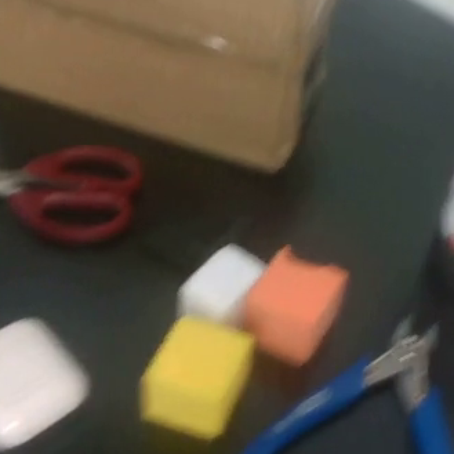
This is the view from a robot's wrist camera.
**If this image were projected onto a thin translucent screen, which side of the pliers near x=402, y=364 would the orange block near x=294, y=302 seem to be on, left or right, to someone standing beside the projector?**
Left

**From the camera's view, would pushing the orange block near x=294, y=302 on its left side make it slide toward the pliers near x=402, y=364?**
Yes

